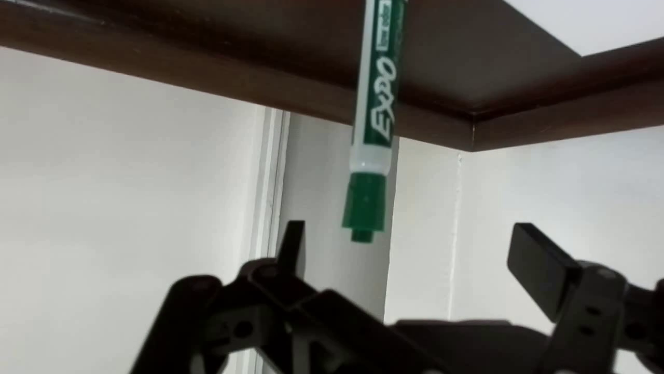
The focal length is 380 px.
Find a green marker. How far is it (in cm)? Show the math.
Position in the image: (377, 109)
Edge pixels: (355, 118), (394, 122)
Size in the image = √((394 − 355)² + (122 − 118)²) = 39 px
Physical size ≈ 1.6 cm
Depth = focal length × physical size / size in the image = 380 × 1.6 / 39 = 15.6 cm
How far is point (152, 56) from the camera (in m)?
0.252
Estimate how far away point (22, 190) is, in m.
1.005
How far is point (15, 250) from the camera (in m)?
0.977
